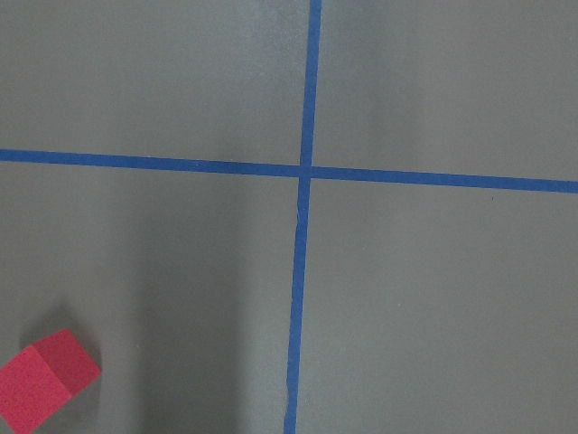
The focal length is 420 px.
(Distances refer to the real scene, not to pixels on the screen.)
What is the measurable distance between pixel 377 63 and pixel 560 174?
0.587 feet

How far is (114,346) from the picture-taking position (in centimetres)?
34.9

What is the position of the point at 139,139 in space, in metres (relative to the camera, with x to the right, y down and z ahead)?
(-0.126, -0.064, 0.351)

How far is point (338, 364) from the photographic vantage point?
347 mm

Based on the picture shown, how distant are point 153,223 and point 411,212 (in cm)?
21.7

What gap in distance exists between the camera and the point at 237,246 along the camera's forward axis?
350 mm

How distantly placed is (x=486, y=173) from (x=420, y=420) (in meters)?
0.213

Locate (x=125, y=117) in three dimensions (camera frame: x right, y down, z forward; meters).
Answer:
(-0.139, -0.082, 0.352)

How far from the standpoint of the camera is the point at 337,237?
0.349 m

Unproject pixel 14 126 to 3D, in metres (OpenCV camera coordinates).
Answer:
(-0.233, -0.076, 0.353)

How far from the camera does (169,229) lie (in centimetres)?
35.0

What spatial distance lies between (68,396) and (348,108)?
30.5 cm

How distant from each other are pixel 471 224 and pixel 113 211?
0.987ft

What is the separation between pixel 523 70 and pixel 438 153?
100 mm

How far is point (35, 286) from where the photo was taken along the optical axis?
35.1 cm

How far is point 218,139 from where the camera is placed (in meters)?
0.351

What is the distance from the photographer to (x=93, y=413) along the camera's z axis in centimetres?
34.8

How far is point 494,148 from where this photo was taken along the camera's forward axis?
13.71 inches
